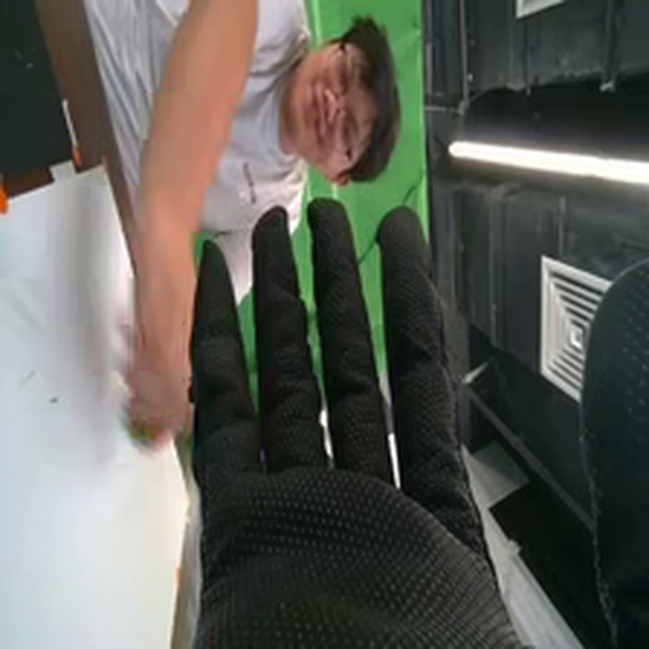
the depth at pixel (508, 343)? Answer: Looks like 221.3cm.
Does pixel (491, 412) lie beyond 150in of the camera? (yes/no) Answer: no
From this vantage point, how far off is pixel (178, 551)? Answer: Roughly 42.1cm from the viewpoint.
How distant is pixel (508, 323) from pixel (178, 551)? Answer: About 225.2cm.
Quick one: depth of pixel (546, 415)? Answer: That's 234.9cm.
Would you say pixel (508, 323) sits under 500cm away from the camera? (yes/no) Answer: yes
